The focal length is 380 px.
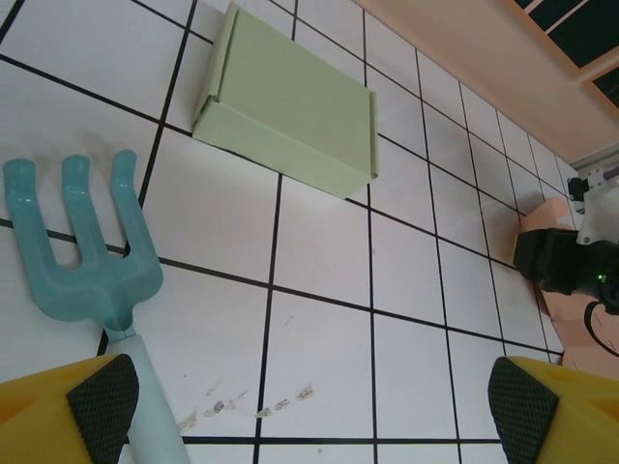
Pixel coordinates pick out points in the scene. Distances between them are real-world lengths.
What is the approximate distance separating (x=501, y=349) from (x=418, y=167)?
0.224 metres

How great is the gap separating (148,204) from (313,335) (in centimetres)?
14.9

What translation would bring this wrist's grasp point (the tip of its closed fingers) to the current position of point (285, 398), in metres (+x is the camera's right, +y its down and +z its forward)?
(-0.016, 0.077, 0.163)

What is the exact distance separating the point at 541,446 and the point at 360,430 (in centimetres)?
23.3

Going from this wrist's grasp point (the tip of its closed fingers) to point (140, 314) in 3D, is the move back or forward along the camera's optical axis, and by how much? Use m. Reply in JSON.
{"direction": "forward", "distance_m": 0.129}

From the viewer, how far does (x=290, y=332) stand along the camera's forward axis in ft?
0.906

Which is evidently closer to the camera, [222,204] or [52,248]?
[52,248]

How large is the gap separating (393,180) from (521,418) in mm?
347

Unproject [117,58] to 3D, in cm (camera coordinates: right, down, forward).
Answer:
(-13.5, -12.5, 26.9)

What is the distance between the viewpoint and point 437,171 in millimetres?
468

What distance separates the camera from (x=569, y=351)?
1.636 feet

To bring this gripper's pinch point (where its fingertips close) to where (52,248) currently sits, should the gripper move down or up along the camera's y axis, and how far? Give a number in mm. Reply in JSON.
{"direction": "up", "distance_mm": 26}

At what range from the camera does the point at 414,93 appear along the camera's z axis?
50.1 centimetres

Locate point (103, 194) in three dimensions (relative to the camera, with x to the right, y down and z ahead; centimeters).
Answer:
(-12.4, -2.4, 23.2)

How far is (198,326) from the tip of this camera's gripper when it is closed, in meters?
0.164

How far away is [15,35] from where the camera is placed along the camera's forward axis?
0.770 feet

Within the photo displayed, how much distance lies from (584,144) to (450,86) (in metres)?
0.407

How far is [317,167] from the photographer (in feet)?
1.027

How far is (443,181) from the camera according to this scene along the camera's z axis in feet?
1.539

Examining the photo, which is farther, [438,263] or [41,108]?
[438,263]

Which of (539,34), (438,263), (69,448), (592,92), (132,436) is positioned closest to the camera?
(69,448)

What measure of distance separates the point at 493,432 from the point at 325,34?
1.481 feet

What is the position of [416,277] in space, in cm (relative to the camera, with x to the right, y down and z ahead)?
(10.7, 4.3, 37.7)

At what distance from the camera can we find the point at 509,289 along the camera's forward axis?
0.473 metres

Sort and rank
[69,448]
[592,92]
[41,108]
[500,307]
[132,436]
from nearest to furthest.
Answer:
[69,448] < [132,436] < [41,108] < [500,307] < [592,92]

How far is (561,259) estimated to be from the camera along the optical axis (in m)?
0.391

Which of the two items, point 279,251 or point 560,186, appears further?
point 560,186
